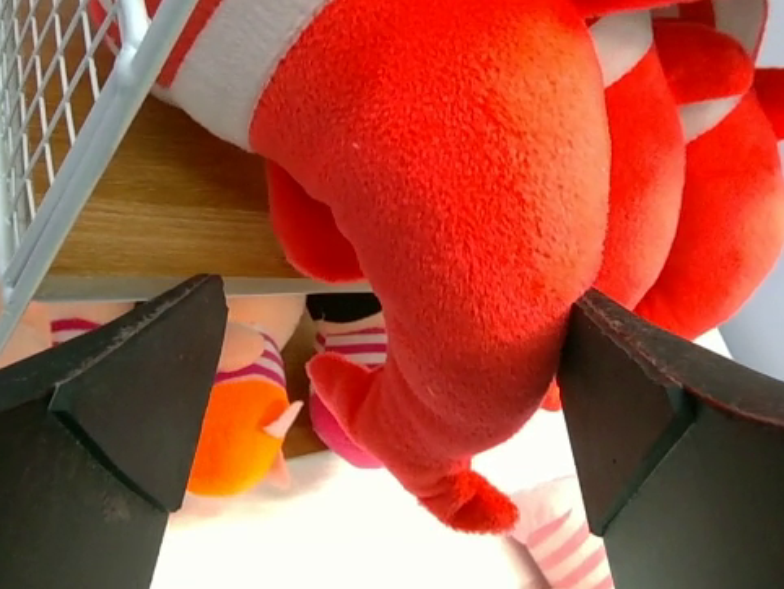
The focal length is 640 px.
Measure how far the toy at x=387, y=41 is from the gripper's fingertips. 0.061 m.
